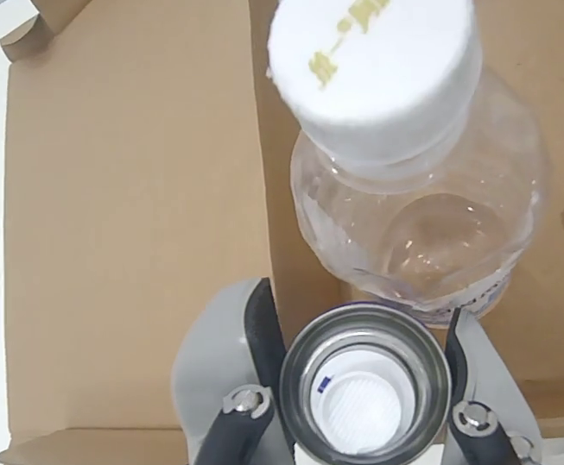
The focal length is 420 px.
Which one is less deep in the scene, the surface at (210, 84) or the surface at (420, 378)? The surface at (420, 378).
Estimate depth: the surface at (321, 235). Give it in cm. 10.4 centimetres.
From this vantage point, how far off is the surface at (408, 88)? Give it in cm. 5.6 centimetres.
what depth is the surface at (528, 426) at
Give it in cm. 8.1 centimetres.
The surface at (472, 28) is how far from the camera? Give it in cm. 5.6 centimetres.
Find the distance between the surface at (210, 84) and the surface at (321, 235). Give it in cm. 16.2 centimetres.
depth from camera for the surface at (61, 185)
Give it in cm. 32.9 centimetres.
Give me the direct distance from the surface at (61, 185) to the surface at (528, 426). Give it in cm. 33.3 centimetres.
